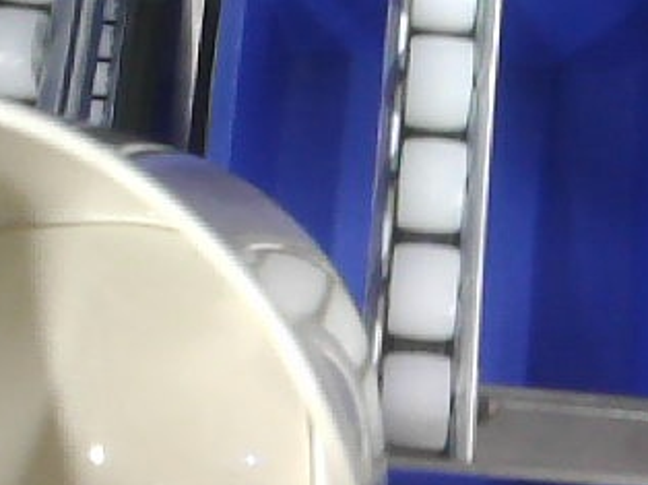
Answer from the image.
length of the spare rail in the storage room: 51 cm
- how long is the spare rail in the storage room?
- the spare rail is 51 cm long.
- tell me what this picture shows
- a round cream-colored container with a shiny outside sits in front of a metal rail holding a row of white rollers, with blue surfaces behind.
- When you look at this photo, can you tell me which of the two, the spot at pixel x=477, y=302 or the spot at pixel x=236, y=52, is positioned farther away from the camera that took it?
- The spot at pixel x=236, y=52
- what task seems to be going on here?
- possibly handling a round container
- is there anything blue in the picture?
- yes, there are blue surfaces in the background.
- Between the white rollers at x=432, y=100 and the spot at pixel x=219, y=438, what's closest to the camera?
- The spot at pixel x=219, y=438
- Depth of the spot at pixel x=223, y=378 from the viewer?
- 17.4 centimetres
